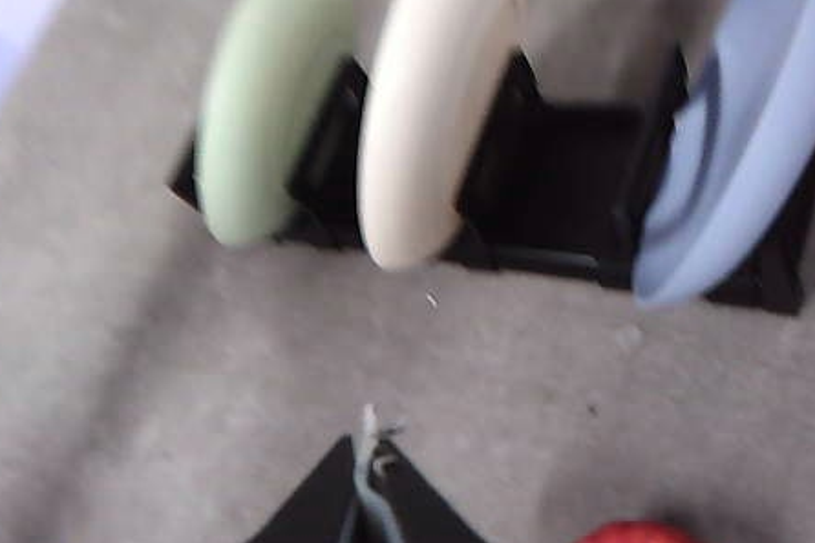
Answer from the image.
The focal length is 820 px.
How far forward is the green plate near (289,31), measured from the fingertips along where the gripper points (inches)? 14.5 in
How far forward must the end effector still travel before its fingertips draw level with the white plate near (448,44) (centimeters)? 29.5 cm
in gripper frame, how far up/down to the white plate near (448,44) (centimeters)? up: 4.3 cm
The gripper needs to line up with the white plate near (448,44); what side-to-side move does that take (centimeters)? right: 4.0 cm
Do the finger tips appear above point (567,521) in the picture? yes
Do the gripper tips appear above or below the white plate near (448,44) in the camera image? below
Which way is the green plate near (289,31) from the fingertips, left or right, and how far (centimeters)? left: 4.2 cm
